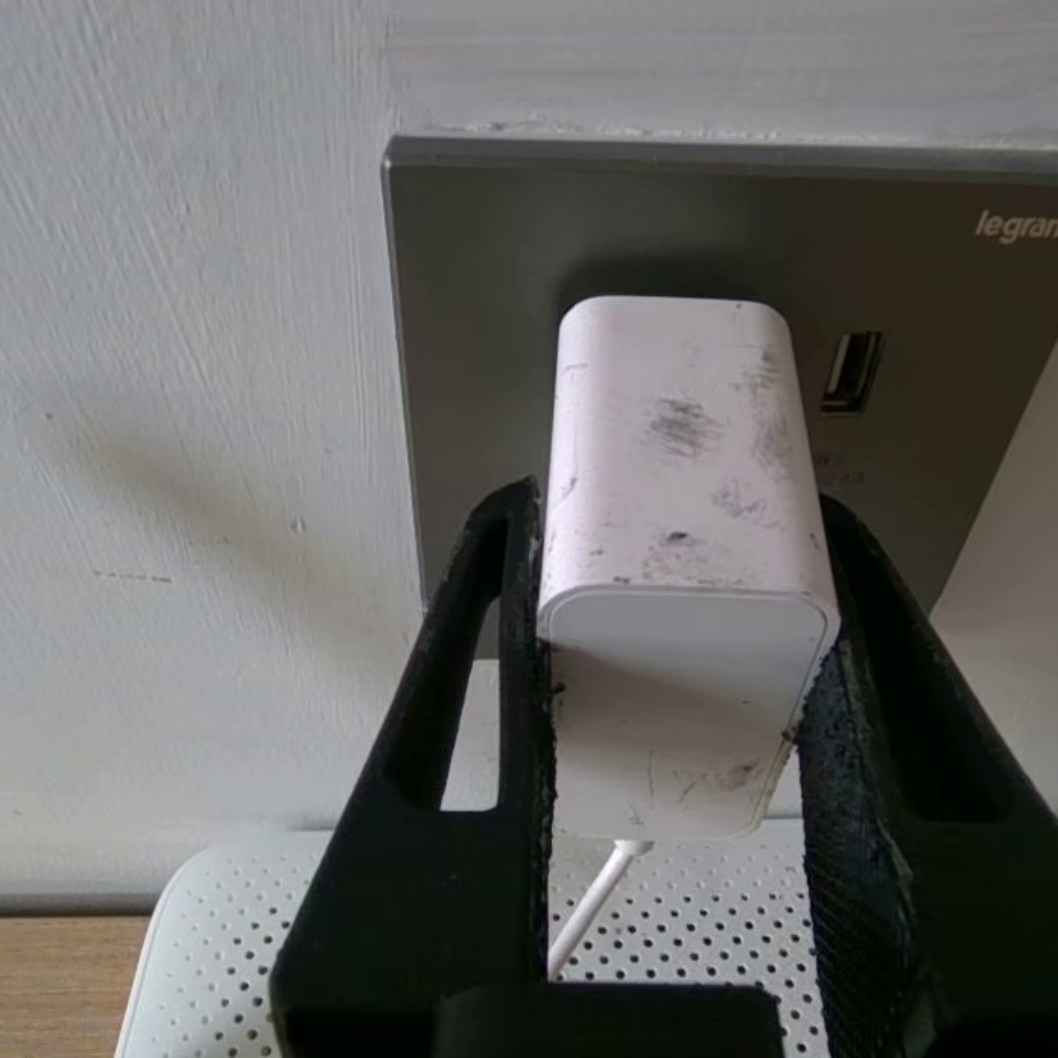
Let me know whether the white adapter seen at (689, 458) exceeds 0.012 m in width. Yes
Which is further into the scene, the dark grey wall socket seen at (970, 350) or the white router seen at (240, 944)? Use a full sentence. For the dark grey wall socket seen at (970, 350) versus the white router seen at (240, 944), the deeper object is the white router.
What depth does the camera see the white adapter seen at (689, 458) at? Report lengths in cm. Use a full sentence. In camera coordinates, the white adapter seen at (689, 458) has a depth of 10.6 cm.
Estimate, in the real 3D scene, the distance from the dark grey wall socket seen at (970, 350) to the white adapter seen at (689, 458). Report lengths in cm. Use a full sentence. The dark grey wall socket seen at (970, 350) and the white adapter seen at (689, 458) are 5.1 cm apart.
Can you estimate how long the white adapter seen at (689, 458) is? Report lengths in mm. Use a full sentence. Physically, the white adapter seen at (689, 458) is about 68 mm in length.
